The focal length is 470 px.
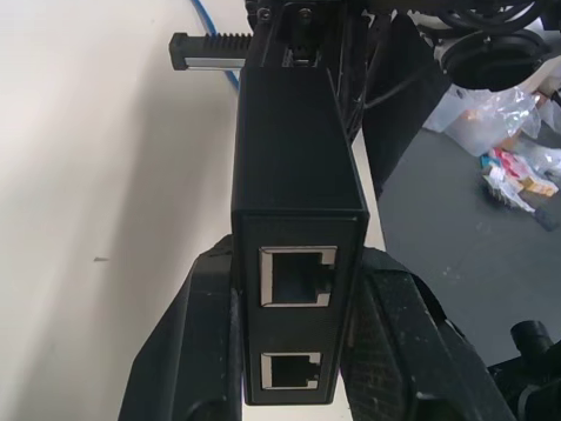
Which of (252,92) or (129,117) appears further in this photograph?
(129,117)

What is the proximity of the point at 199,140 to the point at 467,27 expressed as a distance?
0.167 metres

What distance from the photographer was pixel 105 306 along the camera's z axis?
0.193 meters

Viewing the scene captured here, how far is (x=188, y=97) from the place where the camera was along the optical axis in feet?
1.077

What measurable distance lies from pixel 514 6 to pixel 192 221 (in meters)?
0.184

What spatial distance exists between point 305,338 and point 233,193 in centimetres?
3.0

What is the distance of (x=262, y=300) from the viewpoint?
7.9 cm

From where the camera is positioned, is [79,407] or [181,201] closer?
[79,407]

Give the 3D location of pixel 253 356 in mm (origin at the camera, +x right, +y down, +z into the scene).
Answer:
(-5, 28, 87)

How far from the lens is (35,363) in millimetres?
164

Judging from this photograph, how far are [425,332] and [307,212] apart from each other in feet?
0.079

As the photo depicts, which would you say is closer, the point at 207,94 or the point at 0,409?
the point at 0,409

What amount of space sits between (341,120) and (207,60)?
149mm

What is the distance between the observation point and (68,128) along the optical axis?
0.254 meters

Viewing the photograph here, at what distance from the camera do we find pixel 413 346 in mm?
64

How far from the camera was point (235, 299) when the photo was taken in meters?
0.075

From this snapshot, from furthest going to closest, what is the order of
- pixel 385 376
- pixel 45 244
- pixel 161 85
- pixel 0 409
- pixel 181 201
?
pixel 161 85
pixel 181 201
pixel 45 244
pixel 0 409
pixel 385 376

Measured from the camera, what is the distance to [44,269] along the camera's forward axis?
190 mm

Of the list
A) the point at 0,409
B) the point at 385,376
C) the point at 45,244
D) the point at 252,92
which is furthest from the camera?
the point at 45,244

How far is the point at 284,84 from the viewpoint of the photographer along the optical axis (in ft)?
0.342

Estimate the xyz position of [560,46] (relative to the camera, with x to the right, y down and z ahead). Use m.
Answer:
(0.160, -0.094, 0.274)

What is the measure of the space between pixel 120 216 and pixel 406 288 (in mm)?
184

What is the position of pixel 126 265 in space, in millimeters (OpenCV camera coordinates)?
(-72, 26, 212)
